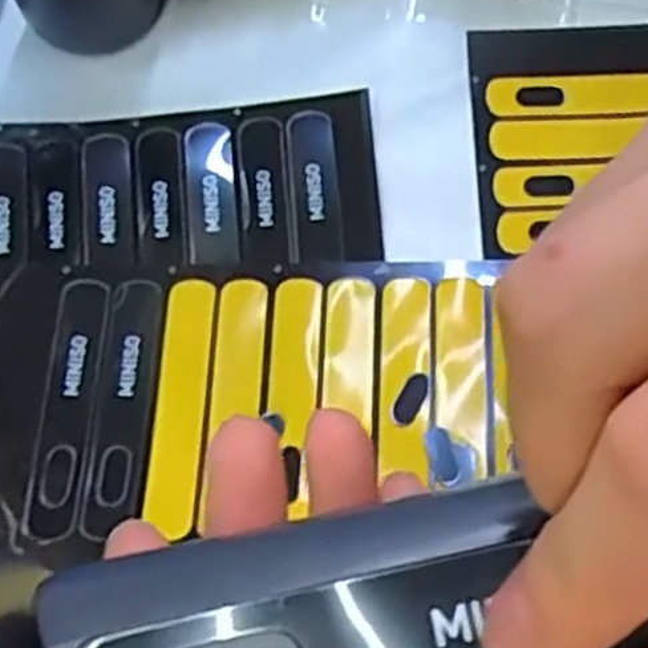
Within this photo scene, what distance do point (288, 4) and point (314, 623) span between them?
0.977ft

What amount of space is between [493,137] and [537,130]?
0.057 ft

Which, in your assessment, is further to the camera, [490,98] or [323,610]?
[490,98]

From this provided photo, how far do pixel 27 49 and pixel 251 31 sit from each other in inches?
3.70

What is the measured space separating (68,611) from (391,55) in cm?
28.8

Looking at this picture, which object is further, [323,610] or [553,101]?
[553,101]

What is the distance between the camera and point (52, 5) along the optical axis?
1.247 ft

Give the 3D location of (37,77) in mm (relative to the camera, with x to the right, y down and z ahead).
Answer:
(-119, -103, 401)

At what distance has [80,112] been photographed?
404mm

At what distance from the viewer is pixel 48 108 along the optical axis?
40.3 centimetres

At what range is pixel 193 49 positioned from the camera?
39.6cm

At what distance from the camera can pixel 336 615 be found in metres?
0.148

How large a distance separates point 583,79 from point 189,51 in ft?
0.539

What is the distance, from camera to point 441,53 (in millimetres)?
369

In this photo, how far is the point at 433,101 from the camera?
0.366 metres

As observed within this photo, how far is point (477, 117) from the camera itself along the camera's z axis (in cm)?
35.9

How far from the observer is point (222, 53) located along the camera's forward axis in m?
0.397

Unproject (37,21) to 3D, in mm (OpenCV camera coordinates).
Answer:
(-114, -122, 384)

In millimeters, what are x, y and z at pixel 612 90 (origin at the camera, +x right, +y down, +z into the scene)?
(112, -91, 352)
